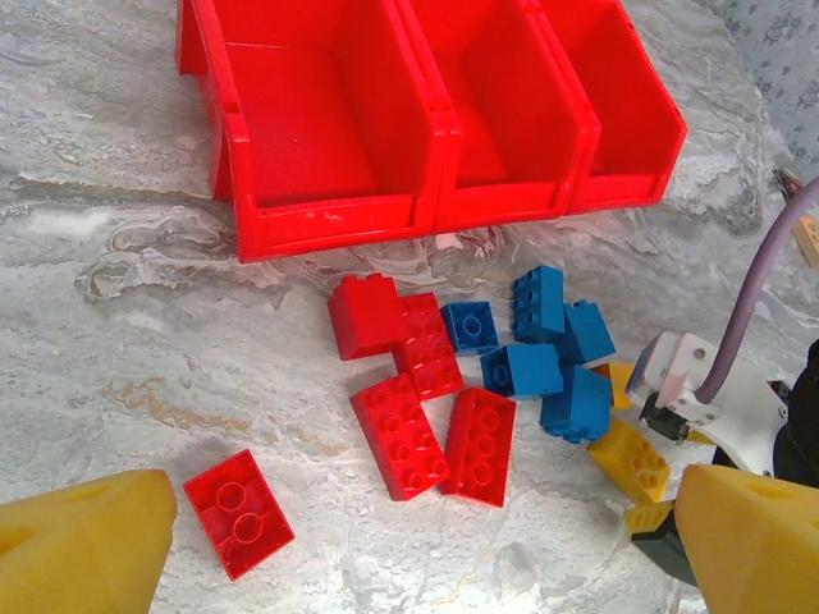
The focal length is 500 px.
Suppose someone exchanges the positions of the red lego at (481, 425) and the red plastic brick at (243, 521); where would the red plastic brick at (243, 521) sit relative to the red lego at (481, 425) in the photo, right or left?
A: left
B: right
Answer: B
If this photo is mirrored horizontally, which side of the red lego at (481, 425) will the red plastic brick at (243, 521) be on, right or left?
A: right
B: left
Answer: A
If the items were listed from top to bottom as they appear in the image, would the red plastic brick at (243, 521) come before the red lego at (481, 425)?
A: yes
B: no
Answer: B
